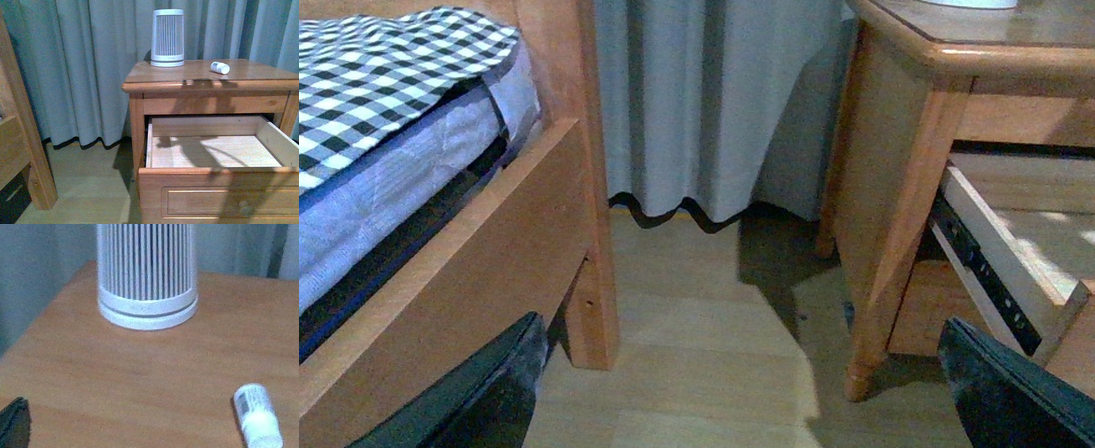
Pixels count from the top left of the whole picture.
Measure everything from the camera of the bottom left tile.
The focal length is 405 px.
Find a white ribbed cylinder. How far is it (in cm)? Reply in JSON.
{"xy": [146, 234], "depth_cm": 41.9}
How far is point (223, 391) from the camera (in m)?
0.382
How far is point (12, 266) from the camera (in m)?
0.745
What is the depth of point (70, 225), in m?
0.706
